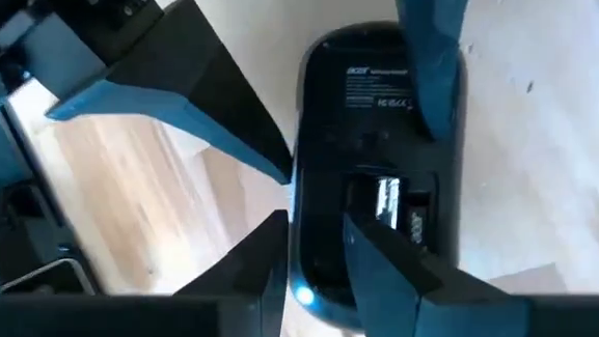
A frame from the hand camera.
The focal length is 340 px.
(1) which is nearer, the spot at pixel (63, 199) or the spot at pixel (308, 212)
Solution: the spot at pixel (308, 212)
(2) The spot at pixel (444, 141) — depth?
Solution: approx. 0.110 metres
(3) Could you estimate how far the spot at pixel (344, 74) is from the camera?
Solution: approx. 0.116 metres
(4) The spot at pixel (179, 259) or the spot at pixel (413, 166): which one is farther away from the camera?
Solution: the spot at pixel (179, 259)
